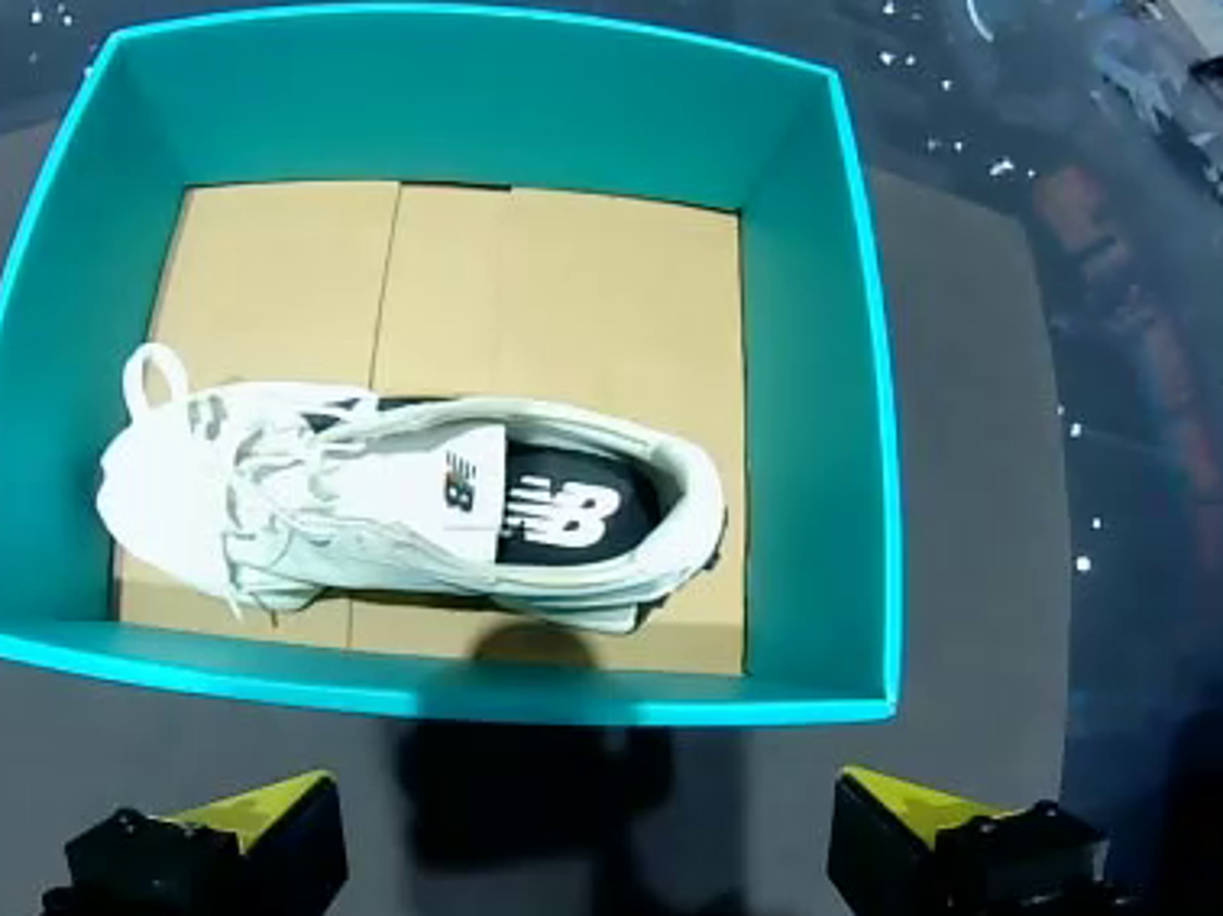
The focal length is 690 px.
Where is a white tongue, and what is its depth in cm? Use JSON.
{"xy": [438, 480], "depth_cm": 25.3}
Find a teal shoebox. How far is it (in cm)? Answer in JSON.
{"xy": [354, 92], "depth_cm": 28.4}
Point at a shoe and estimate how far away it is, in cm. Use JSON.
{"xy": [273, 496], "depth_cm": 24.5}
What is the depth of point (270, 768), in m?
0.32
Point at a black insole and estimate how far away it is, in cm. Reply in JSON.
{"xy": [577, 506], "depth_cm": 30.5}
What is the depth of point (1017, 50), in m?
0.52
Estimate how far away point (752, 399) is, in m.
0.37
